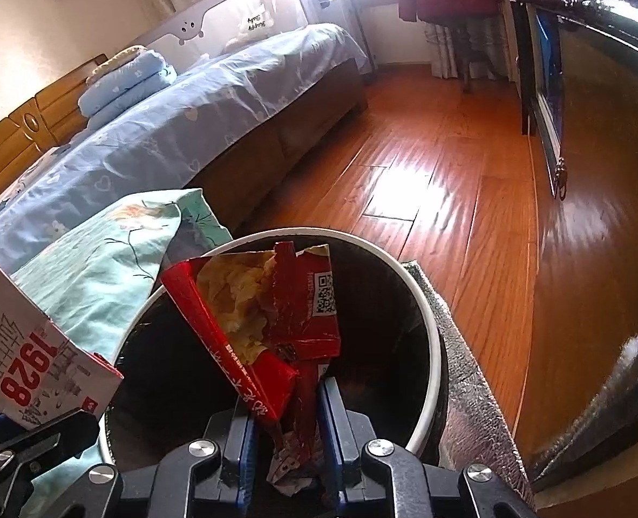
* **the red snack wrapper seen at x=267, y=329 depth value:** 0.102 m
* **the trash bin seen at x=424, y=318 observed depth:** 0.151 m
* **viewer distance to the point at x=365, y=143:** 1.334 m
* **the point at x=250, y=227 depth (from camera):** 1.064 m
* **lens-to-point at x=294, y=336 distance:** 0.104 m
* **est. distance the red snack wrapper seen at x=267, y=329 to the trash bin seen at x=424, y=318:** 0.082 m
* **camera-nearest of the point at x=445, y=40 and the point at x=524, y=265:** the point at x=524, y=265
